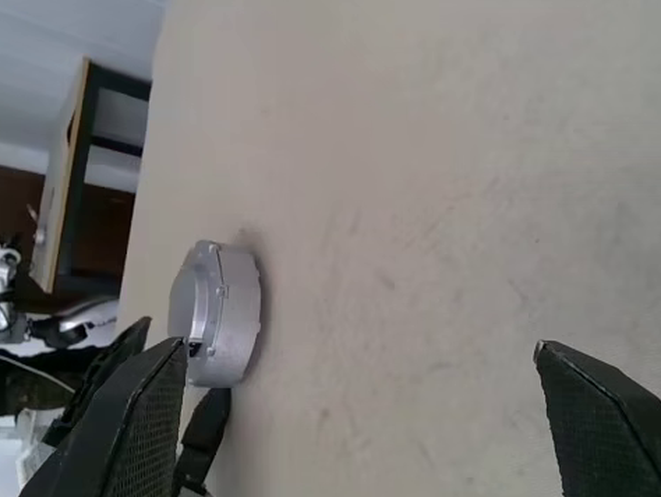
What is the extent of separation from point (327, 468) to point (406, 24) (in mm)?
201

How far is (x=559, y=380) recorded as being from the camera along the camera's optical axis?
3.71 inches

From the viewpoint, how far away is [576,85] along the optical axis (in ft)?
0.562

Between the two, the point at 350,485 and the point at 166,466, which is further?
the point at 350,485

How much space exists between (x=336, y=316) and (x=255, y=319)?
80mm

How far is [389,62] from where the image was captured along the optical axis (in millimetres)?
255

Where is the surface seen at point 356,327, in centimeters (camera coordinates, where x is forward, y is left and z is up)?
(24.5, -1.1, -3.5)

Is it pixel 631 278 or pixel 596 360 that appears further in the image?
pixel 631 278

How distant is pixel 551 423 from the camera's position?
97 mm

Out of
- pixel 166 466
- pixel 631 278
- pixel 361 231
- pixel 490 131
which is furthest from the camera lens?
pixel 361 231

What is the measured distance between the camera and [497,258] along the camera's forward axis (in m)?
0.186

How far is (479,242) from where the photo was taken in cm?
19.4

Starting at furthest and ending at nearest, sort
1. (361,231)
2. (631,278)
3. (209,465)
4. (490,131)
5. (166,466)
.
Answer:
1. (209,465)
2. (361,231)
3. (490,131)
4. (631,278)
5. (166,466)

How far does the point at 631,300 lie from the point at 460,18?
130 millimetres

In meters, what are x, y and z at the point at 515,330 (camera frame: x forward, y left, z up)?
(0.175, -0.058, -0.026)

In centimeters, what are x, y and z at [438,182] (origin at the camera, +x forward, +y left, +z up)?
(21.6, -4.1, 2.6)

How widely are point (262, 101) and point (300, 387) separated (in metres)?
0.195

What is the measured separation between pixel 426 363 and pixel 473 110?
0.094 m

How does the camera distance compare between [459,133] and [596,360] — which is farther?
[459,133]

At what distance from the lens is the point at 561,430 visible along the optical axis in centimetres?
9.4

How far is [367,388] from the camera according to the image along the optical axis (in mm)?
231

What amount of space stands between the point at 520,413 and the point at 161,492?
0.399 ft

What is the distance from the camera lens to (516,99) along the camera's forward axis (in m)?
0.190
